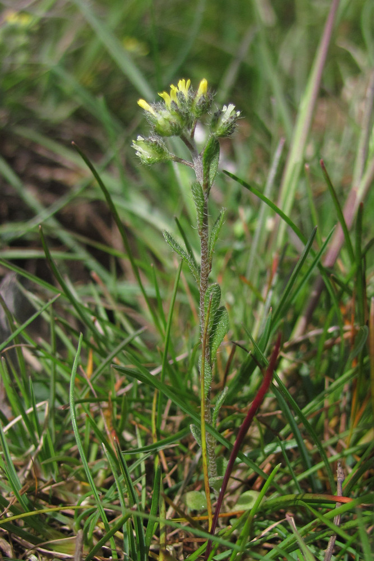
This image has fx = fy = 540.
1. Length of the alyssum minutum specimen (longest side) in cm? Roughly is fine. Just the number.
8
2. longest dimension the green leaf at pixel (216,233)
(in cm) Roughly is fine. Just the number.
1
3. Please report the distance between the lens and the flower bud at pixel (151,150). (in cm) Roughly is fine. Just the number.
11
